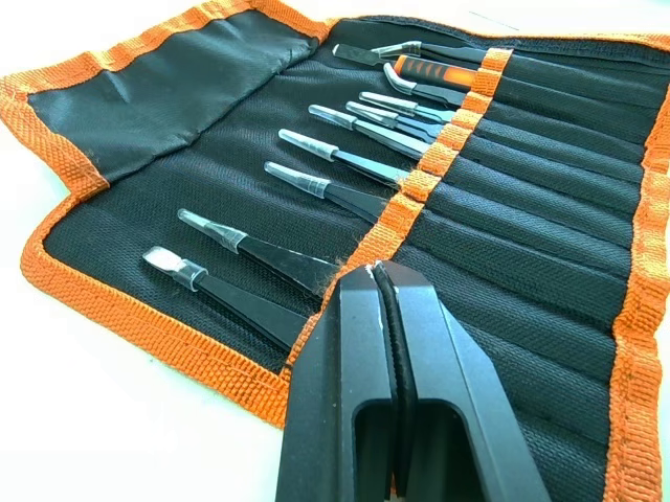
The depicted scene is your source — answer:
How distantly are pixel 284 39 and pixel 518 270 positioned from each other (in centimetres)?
15.8

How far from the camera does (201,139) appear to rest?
154 mm

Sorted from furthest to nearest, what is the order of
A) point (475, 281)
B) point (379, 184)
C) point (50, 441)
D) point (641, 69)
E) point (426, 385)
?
point (641, 69), point (379, 184), point (475, 281), point (50, 441), point (426, 385)

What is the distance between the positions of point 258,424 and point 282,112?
0.398 feet

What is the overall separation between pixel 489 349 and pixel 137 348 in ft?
0.289

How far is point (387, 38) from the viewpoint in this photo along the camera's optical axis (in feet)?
0.651

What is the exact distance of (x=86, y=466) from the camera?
8.6 centimetres

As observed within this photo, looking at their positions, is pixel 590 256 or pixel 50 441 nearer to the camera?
pixel 50 441

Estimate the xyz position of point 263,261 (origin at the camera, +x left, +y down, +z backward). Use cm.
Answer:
(2.0, 0.4, -11.6)

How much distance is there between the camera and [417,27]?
19.9 centimetres

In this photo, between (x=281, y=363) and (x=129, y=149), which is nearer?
(x=281, y=363)

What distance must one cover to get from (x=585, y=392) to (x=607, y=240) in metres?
0.051

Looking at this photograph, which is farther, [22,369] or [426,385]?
[22,369]

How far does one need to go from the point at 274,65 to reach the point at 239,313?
0.414ft

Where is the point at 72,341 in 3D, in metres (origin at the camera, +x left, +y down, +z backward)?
(0.068, 0.024, -0.105)

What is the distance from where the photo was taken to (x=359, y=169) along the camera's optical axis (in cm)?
14.1

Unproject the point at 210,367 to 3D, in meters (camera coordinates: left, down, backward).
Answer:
(0.030, 0.028, -0.098)

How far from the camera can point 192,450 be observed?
0.288 feet

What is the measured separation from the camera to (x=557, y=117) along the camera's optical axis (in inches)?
6.30

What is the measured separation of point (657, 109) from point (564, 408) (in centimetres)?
13.5

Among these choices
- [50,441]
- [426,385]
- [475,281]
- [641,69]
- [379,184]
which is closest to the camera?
[426,385]

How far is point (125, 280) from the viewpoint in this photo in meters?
0.112

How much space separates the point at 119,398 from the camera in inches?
3.74
